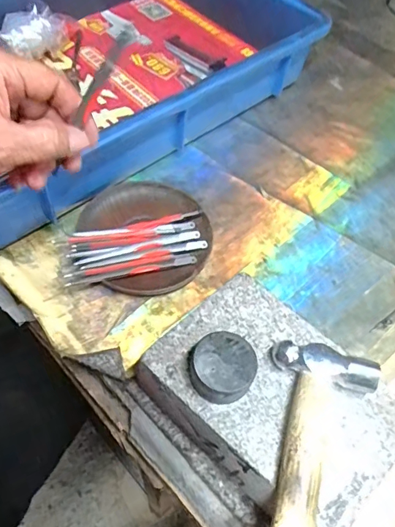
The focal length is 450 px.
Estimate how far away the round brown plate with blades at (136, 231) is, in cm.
39.0
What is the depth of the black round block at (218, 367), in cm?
26.8
